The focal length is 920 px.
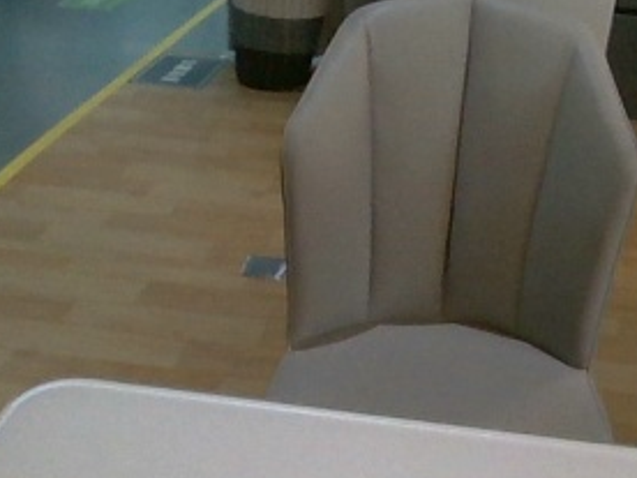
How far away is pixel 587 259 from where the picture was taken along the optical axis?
4.115 ft

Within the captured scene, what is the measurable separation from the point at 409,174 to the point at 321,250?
167mm

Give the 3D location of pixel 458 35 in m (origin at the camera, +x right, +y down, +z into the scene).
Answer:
(0.193, -0.276, 1.305)

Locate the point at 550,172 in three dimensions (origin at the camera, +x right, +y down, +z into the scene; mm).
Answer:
(321, -91, 1281)

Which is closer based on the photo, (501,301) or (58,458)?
(58,458)

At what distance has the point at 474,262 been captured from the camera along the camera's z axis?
1378mm

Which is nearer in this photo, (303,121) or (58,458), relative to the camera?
(58,458)

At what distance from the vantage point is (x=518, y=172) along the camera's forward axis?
1307 mm

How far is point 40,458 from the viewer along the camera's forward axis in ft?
2.173

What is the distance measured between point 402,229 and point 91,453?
774 millimetres

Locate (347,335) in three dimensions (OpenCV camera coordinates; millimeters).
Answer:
(44, 147, 1383)

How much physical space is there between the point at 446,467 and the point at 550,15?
0.812m

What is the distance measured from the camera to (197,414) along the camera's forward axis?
2.348 feet

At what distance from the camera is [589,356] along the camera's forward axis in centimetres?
130.2

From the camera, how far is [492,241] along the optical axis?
4.438 feet

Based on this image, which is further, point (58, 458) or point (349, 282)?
point (349, 282)

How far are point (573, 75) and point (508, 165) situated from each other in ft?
0.483

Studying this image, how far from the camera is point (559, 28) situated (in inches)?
50.07

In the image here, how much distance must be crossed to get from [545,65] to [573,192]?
17.4 cm

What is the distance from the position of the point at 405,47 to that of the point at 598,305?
44.5 centimetres

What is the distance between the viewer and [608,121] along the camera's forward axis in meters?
1.208
